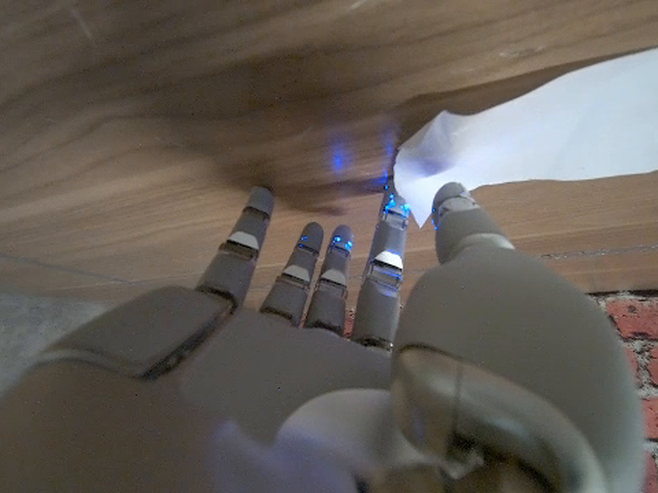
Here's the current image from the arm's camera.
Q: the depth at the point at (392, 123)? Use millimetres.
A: 118mm.
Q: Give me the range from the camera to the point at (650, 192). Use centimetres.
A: 15.7cm.
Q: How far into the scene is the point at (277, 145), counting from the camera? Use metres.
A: 0.133m.
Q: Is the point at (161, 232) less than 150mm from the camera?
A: No.
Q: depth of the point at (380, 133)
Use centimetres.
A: 12.3cm.
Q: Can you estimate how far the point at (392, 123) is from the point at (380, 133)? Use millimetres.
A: 7mm.
